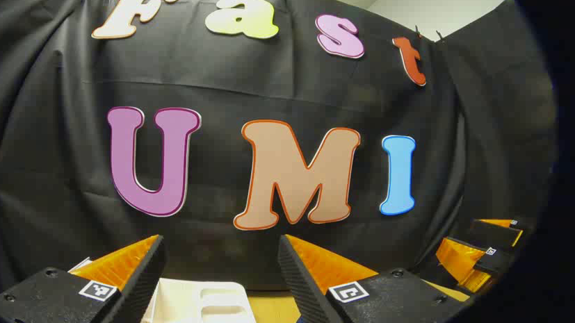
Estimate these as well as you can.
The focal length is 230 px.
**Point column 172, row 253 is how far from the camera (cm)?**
47.9

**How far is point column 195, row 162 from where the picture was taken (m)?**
0.471

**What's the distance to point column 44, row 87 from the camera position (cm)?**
29.9

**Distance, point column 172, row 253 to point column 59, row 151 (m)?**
0.451

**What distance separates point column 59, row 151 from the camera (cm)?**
35.7

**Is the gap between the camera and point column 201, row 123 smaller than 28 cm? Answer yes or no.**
No.

